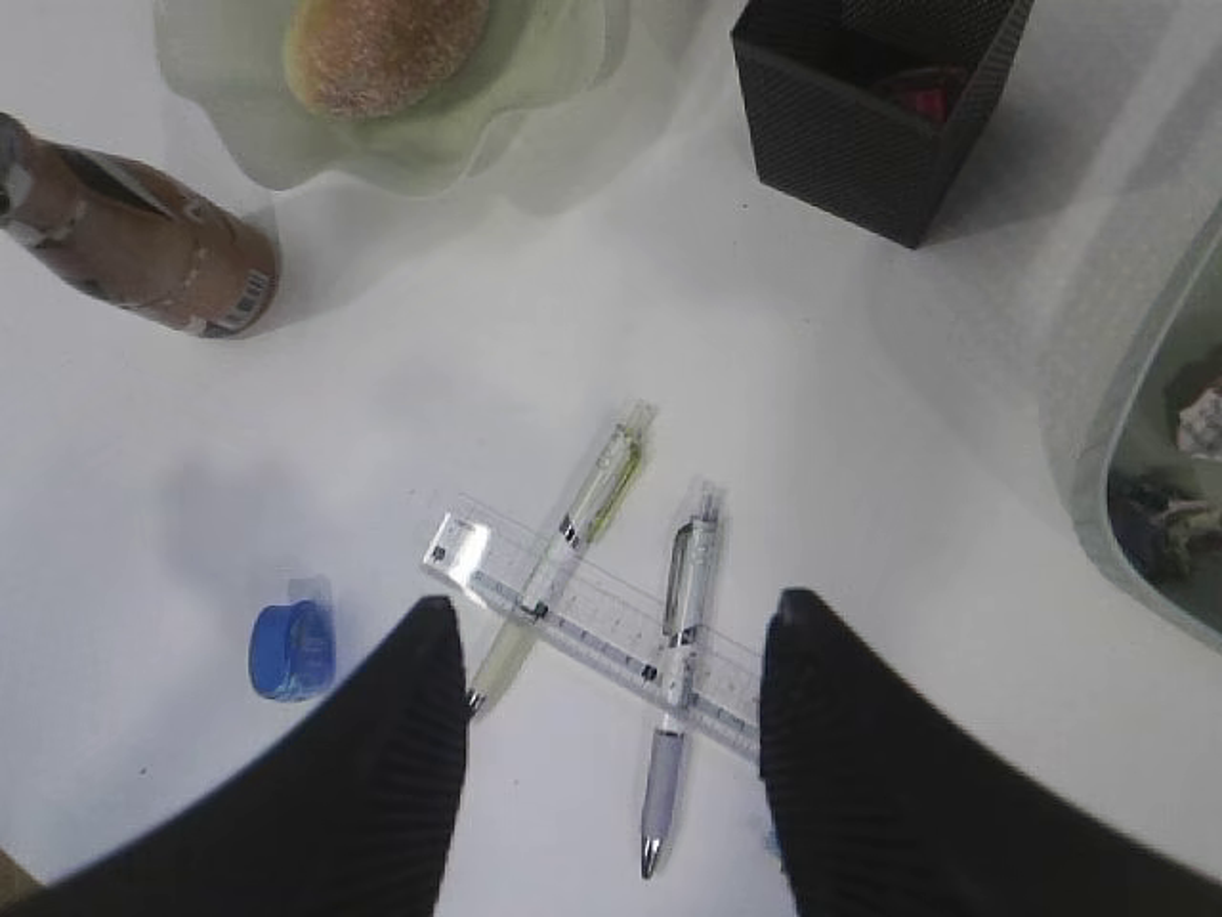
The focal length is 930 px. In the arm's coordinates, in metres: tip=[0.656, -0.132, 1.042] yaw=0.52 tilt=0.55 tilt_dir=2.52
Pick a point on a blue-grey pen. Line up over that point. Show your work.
Blue-grey pen: pixel (690, 587)
Where the gripper would land: (756, 531)
Offset right in the image ≈ -0.025 m
Offset up in the image ≈ -0.022 m
Image right, in the arm's axes = (cos(yaw), sin(yaw)) = (cos(0.52), sin(0.52)) = (0.868, 0.497)
Image up, in the arm's axes = (-sin(yaw), cos(yaw)) = (-0.497, 0.868)
Move = offset right × image right + offset up × image up = -0.025 × (0.868, 0.497) + (-0.022) × (-0.497, 0.868) = (-0.011, -0.032) m
New position = tip + move = (0.656, -0.132) + (-0.011, -0.032) = (0.645, -0.164) m
Length of the move = √((-0.011)² + (-0.032)²) = 0.034 m
Already lined up (within 0.02 m)? 0.034 ≥ 0.02, so no
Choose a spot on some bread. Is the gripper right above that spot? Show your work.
Bread: pixel (363, 58)
Where the gripper would land: (756, 531)
Offset right in the image ≈ -0.153 m
Offset up in the image ≈ 0.195 m
Image right, in the arm's axes = (cos(yaw), sin(yaw)) = (cos(0.52), sin(0.52)) = (0.868, 0.497)
Image up, in the arm's axes = (-sin(yaw), cos(yaw)) = (-0.497, 0.868)
Move = offset right × image right + offset up × image up = -0.153 × (0.868, 0.497) + 0.195 × (-0.497, 0.868) = (-0.230, 0.093) m
New position = tip + move = (0.656, -0.132) + (-0.230, 0.093) = (0.426, -0.039) m
Length of the move = √((-0.230)² + 0.093²) = 0.248 m
Lined up (within 0.02 m)? 0.248 ≥ 0.02, so no
